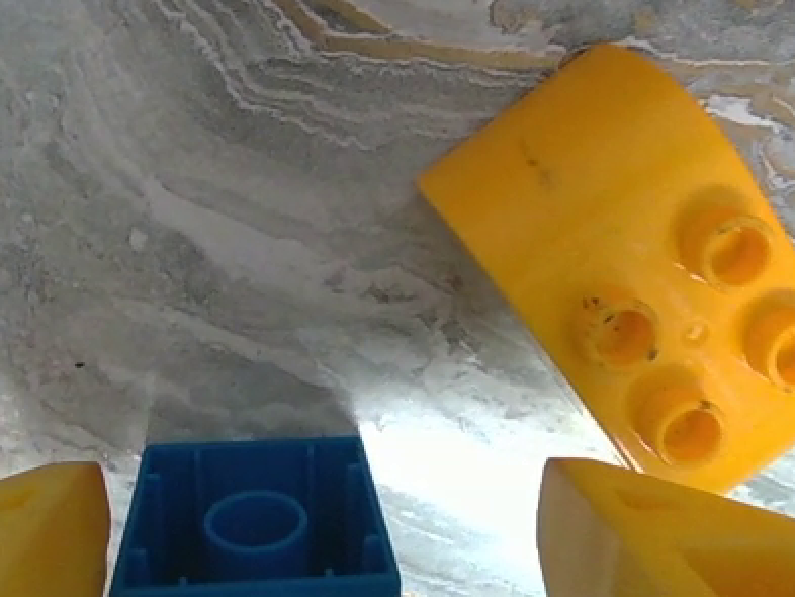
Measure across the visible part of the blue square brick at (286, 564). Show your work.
True size ≈ 3.0 cm
Opposite edges: (118, 564), (395, 564)
Size in the image = 395 - 118 = 277 px
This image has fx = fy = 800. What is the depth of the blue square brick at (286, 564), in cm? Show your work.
Distance from the camera = focal length * true size / size in the image = 800 * 3.0 / 277 = 8.7 cm
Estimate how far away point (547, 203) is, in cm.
9.4
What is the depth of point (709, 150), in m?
0.092
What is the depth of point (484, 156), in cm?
10.2
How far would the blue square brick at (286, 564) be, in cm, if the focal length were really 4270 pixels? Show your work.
Distance from the camera = focal length * true size / size in the image = 4270 * 3.0 / 277 = 46.2 cm
